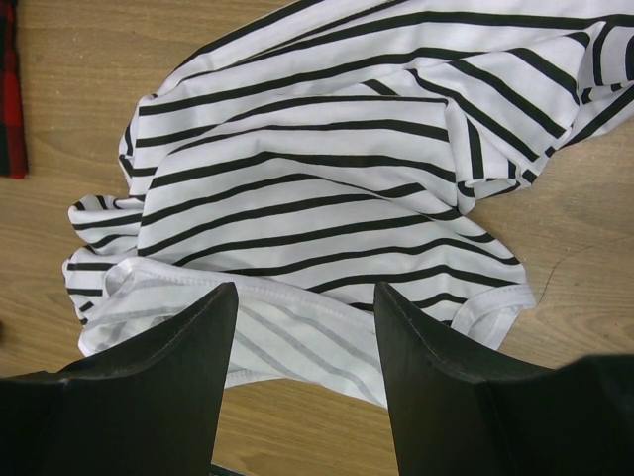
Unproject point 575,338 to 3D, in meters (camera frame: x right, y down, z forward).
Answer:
(0.153, 0.059, 0.230)

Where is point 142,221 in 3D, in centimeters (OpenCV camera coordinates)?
(-10.3, -1.1, 22.5)

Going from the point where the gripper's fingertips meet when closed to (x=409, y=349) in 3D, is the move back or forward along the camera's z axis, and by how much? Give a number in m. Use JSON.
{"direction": "back", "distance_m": 0.059}

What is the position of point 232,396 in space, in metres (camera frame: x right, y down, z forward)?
(-0.069, 0.123, 0.305)

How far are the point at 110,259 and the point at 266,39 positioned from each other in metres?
0.177

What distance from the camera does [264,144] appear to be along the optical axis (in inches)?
7.65

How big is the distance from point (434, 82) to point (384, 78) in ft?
0.091

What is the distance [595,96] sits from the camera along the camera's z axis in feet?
0.622

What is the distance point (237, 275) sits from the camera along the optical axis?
0.769 feet

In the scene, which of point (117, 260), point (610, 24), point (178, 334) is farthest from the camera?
point (117, 260)

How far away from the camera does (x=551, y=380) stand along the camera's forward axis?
0.131 ft

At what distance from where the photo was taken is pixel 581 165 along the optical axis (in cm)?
21.3

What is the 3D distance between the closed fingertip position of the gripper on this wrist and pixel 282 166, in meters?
0.081

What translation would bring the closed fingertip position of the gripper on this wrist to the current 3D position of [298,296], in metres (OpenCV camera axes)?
(-0.007, 0.014, 0.088)

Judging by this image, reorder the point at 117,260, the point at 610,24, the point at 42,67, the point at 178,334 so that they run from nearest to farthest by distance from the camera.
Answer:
1. the point at 178,334
2. the point at 610,24
3. the point at 117,260
4. the point at 42,67

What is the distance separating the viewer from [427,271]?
0.230 m

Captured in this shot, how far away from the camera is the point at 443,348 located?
0.270ft

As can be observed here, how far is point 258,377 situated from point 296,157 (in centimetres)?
16.4

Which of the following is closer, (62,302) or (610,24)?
(610,24)

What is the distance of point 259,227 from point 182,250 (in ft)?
0.169

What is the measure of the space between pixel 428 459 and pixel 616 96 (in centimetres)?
19.9

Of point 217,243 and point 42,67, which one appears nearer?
point 217,243

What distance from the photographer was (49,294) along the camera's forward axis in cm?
33.8

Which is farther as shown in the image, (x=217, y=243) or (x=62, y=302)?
(x=62, y=302)

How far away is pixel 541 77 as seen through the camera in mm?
190

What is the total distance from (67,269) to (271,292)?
0.166 metres

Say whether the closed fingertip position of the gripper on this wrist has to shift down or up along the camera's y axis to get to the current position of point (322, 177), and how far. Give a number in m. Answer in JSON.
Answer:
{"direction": "up", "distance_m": 0.052}
